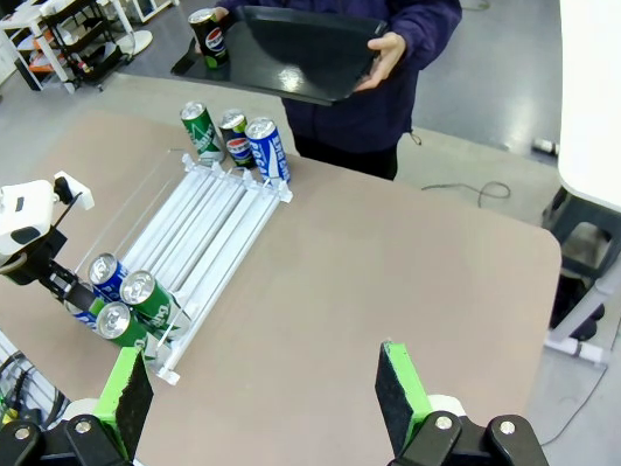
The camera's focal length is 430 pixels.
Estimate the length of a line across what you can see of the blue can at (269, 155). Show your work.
Actual span ~ 11.3 cm
Endpoints: (257, 119), (278, 179)
Apparent span = sqrt((278 - 257)**2 + (179 - 119)**2) = 64 px
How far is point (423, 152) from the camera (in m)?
1.83
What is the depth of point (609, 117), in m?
0.57
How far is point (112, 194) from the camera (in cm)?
99.1
